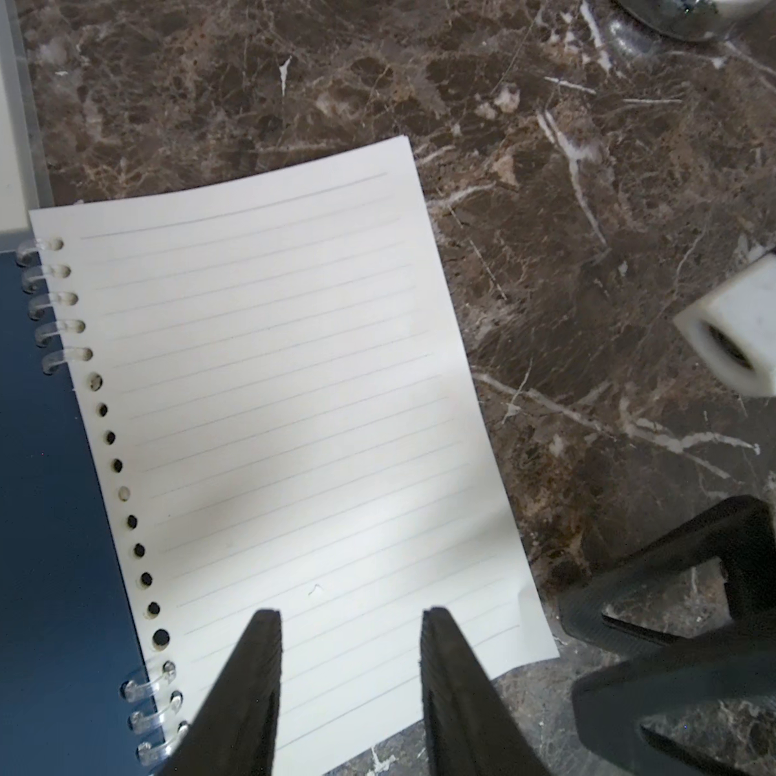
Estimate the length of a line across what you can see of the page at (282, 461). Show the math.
Real size ≈ 15.0 cm
Edges: (108, 512), (477, 404)
Apparent size = √((477 - 108)² + (512 - 404)²) = 384 px
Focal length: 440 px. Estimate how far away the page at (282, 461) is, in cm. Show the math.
Depth = focal length · real size / apparent size = 440 · 15.0 / 384 = 17.2 cm
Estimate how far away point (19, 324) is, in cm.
15.6
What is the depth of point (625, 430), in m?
0.205
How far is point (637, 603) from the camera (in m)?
0.196
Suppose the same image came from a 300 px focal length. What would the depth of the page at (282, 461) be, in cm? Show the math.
Depth = focal length · real size / apparent size = 300 · 15.0 / 384 = 11.7 cm
